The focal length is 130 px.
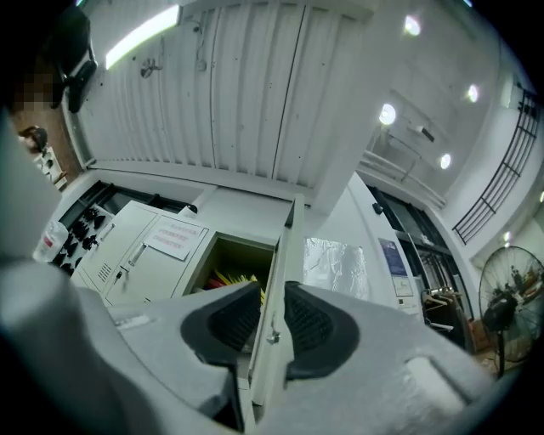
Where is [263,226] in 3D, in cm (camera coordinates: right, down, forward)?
(-8.1, 7.2, 113.8)

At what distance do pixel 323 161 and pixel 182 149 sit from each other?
5.605 ft

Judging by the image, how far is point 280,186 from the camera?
1415 millimetres

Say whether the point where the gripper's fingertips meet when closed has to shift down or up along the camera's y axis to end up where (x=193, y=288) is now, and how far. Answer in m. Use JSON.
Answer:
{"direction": "down", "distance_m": 0.178}

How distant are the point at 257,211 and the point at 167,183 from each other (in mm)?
1278

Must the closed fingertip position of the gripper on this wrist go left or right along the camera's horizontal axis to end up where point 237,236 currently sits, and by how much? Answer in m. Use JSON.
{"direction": "left", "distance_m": 0.130}

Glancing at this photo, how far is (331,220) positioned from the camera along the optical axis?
132.6 centimetres

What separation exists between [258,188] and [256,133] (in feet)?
1.866

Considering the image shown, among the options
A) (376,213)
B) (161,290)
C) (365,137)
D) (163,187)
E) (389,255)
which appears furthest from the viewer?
(376,213)

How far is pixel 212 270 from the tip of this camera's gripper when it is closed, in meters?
0.483

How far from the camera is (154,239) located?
40.0 cm

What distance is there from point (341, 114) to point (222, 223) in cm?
138.5

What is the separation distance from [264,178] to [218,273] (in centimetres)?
119.2

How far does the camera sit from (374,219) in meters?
1.475

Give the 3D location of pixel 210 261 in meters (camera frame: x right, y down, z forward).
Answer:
(-0.246, 0.168, 0.461)

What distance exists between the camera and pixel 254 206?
4.256ft

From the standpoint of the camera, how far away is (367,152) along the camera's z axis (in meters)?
2.744

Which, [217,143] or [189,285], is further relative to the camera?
[217,143]

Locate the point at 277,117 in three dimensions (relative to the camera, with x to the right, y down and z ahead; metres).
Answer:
(0.042, -0.931, 1.006)

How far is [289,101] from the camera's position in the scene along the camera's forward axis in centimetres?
88.5

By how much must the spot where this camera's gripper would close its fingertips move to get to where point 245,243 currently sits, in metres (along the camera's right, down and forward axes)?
(-0.103, 0.046, 0.389)

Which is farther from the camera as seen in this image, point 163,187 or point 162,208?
point 162,208

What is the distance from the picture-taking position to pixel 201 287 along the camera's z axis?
407 millimetres

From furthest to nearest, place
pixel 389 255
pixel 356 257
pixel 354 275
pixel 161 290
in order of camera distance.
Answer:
pixel 389 255
pixel 356 257
pixel 354 275
pixel 161 290

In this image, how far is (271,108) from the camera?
952 millimetres

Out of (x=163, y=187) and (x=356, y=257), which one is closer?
(x=356, y=257)

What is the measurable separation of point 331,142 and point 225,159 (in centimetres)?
115.2
